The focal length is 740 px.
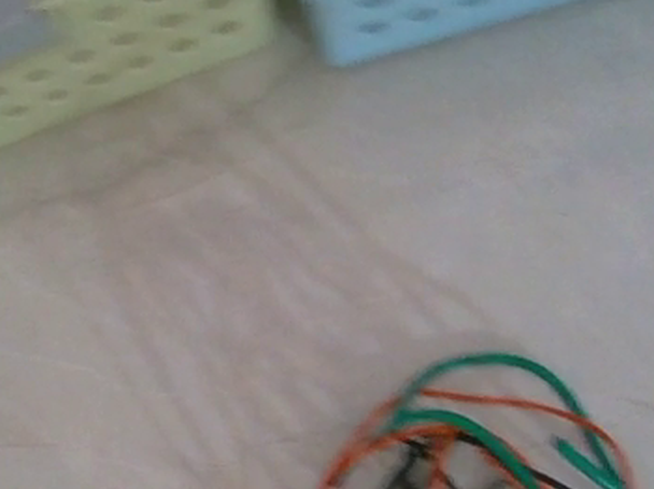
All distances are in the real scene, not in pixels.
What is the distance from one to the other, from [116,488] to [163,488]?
0.01 metres

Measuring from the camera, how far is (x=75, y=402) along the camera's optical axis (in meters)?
0.23

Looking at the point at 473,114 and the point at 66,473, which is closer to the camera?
the point at 66,473

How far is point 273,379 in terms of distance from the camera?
0.747 ft

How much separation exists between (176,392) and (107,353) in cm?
2.7

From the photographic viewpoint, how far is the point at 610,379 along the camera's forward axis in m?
0.22

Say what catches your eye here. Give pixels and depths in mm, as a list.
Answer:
- green basket (8, 32): 173 mm

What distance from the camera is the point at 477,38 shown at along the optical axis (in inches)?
9.91

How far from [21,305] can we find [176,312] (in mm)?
55

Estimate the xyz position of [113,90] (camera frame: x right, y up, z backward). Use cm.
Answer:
(-7.2, 5.2, -24.2)

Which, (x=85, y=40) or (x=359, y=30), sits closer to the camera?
(x=85, y=40)

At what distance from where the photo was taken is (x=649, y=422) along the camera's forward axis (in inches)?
8.62

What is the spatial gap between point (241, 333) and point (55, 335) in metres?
0.06

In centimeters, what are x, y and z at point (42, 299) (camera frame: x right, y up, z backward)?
(-9.7, -1.9, -23.8)

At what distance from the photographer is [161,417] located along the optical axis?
0.23 m

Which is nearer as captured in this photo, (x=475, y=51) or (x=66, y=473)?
(x=66, y=473)

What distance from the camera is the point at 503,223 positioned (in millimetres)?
236

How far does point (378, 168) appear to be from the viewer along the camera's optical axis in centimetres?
24.3
